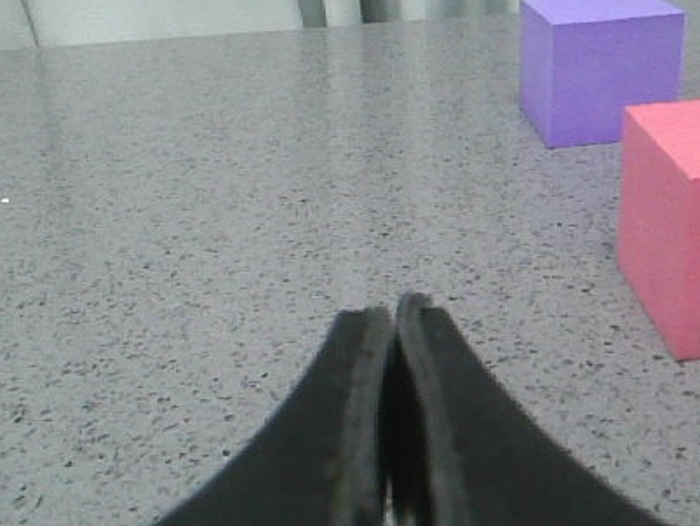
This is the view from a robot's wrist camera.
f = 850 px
Operator: Of pixel 371,255 and pixel 354,424, which is a longer way from the camera?
Robot: pixel 371,255
Operator: What's the camera's distance to pixel 601,96 (cm)? Roughly is fine.
Robot: roughly 38 cm
Operator: Give an estimate of the distance between pixel 601,96 and pixel 371,255. I need it in cm. Roughly is fine.
Robot: roughly 14 cm
